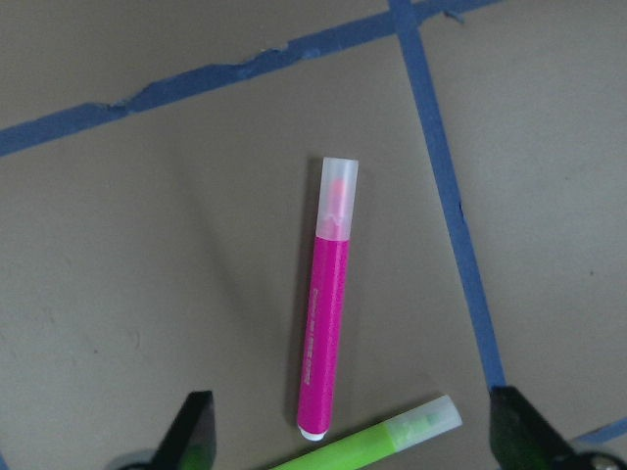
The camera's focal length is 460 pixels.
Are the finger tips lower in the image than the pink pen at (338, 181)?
yes
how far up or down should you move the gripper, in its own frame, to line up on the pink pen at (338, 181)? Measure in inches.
up: 3
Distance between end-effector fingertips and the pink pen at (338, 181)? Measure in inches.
3
